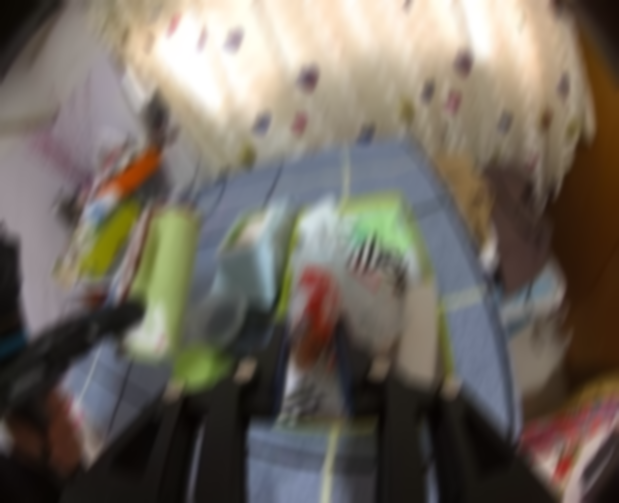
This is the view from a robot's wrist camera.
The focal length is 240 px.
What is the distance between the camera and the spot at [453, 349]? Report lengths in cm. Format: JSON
{"result_cm": 18.5}
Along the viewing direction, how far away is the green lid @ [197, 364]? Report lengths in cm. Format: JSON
{"result_cm": 19.3}
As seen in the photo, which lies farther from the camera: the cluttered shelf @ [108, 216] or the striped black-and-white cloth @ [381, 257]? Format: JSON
{"result": "cluttered shelf"}
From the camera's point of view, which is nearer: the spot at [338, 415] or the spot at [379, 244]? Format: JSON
{"result": "spot at [338, 415]"}
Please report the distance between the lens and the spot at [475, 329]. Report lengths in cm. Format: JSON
{"result_cm": 18.4}
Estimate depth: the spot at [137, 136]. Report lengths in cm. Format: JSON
{"result_cm": 65.8}
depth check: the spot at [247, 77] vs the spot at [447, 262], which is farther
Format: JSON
{"result": "spot at [247, 77]"}
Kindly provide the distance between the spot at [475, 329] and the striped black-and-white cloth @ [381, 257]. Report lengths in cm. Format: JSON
{"result_cm": 12.7}
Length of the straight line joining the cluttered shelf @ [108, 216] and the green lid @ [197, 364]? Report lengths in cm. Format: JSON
{"result_cm": 70.6}
